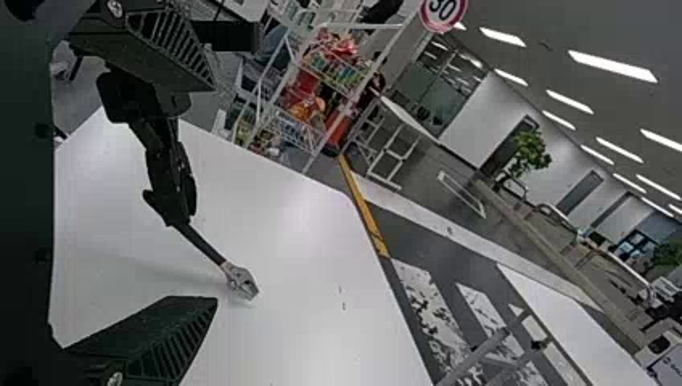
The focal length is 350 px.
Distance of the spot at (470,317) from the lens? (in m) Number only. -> 2.525
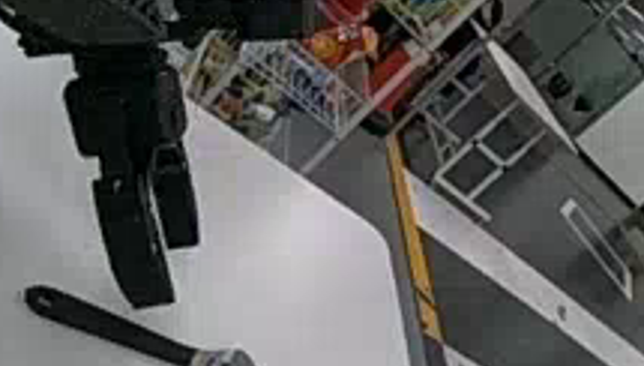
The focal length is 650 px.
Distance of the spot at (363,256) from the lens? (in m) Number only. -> 0.861
